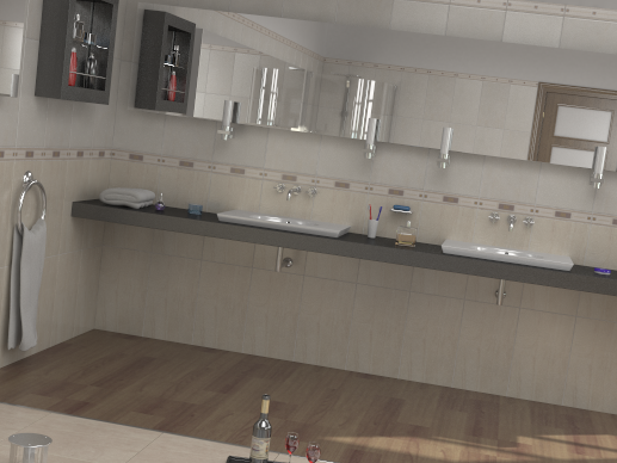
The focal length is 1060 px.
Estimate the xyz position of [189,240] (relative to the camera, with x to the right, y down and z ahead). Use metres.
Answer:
(-0.69, 0.05, 6.09)

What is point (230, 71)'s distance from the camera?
5.89 m

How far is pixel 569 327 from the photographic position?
5.72 meters

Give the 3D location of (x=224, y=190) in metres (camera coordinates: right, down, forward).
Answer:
(-0.47, -0.23, 6.03)

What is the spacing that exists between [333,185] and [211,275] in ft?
2.88

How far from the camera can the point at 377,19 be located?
5800 mm

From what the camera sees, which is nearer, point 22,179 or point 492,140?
point 22,179

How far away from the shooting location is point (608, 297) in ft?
18.6

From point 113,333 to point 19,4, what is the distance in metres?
2.22

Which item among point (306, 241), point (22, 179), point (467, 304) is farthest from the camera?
point (467, 304)

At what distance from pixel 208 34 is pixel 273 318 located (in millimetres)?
1633

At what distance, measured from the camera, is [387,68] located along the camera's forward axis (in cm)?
573

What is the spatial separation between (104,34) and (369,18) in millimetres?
1425

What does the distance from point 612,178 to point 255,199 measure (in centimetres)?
195

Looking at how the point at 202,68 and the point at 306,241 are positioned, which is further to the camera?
the point at 202,68

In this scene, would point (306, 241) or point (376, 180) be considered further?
point (376, 180)

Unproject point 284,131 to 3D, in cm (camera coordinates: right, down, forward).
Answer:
(-13, -56, 594)

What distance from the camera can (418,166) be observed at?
581cm

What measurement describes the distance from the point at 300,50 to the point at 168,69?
76 cm

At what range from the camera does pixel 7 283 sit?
5060 millimetres

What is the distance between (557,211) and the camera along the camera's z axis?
569cm

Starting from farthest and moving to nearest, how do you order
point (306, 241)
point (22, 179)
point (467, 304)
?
point (467, 304) → point (306, 241) → point (22, 179)

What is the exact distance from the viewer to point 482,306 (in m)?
5.80
